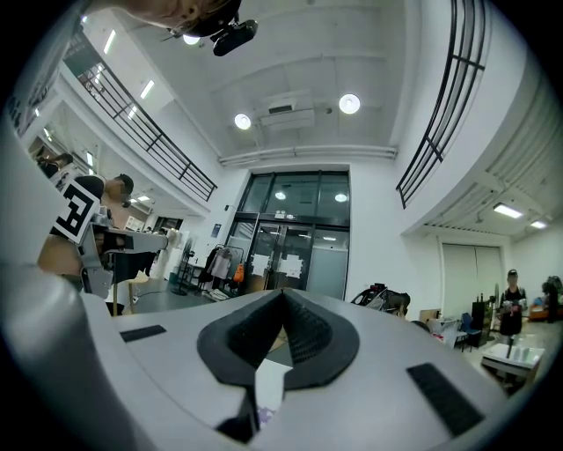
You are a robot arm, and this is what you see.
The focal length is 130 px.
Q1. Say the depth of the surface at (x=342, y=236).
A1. Maybe 15.0 feet.

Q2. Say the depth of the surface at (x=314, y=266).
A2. Maybe 14.7 feet.

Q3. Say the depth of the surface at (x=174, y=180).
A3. Maybe 17.8 feet.

